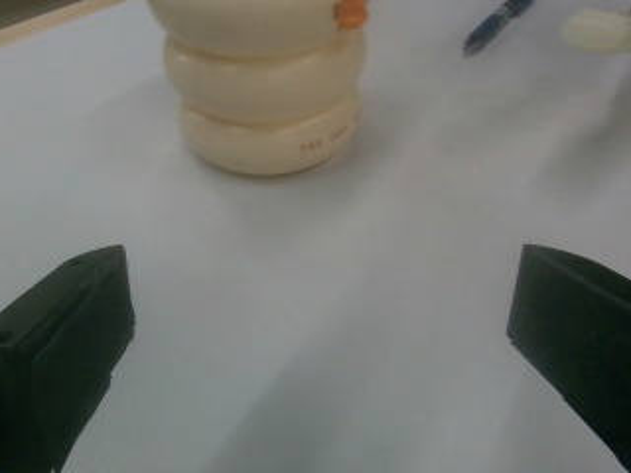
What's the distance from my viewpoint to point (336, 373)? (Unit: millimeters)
159 millimeters, roughly.

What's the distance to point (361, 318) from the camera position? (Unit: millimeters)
Maybe 175 millimeters.

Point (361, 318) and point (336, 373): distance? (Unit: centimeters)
They're about 2.6 centimeters apart.

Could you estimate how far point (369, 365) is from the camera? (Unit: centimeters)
Roughly 16.2 centimeters.

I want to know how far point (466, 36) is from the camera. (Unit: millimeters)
Approximately 348 millimeters.

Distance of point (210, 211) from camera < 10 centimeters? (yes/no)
No.

